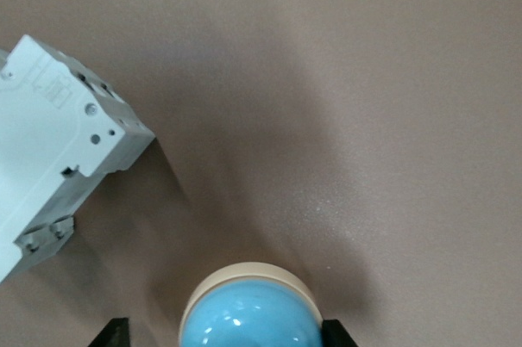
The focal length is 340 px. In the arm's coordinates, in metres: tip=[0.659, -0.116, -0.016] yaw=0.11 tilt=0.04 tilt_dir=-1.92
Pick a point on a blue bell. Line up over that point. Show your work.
Blue bell: pixel (250, 338)
Going straight down, the gripper lands at: (225, 323)
Error right in the picture: about 0.012 m
Error up in the picture: about 0.018 m (measured parallel to the ground, though from here the point appears below the landing spot)
Picture right, in the arm's axes = (cos(yaw), sin(yaw)) = (cos(0.11), sin(0.11)) = (0.994, 0.110)
Picture up, in the arm's axes = (-sin(yaw), cos(yaw)) = (-0.110, 0.994)
Move = error right * picture right + error up * picture up = 0.012 * (0.994, 0.110) + 0.018 * (-0.110, 0.994) = (0.010, 0.019) m
Target = tip + move = (0.659, -0.116) + (0.010, 0.019) = (0.669, -0.097) m
Distance to move = sqrt(0.010^2 + 0.019^2) = 0.021 m
Lined up to begin with (within 0.02 m)? 0.021 >= 0.02, so no
